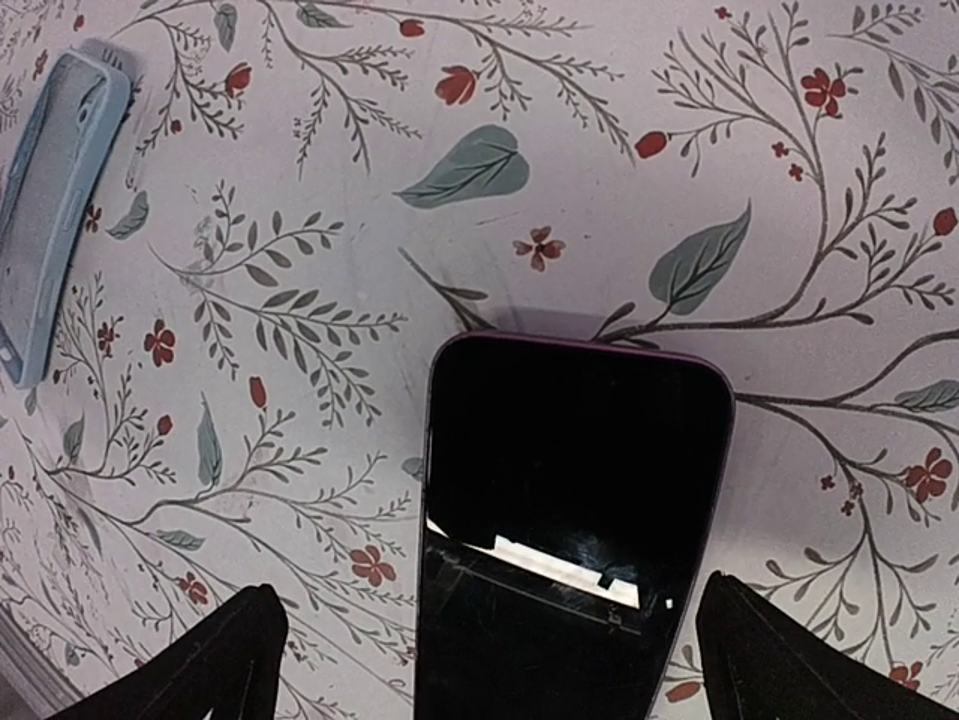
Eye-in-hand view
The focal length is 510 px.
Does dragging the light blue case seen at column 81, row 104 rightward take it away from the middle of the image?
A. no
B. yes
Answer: A.
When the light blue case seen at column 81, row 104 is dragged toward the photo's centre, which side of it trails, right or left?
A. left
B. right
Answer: A.
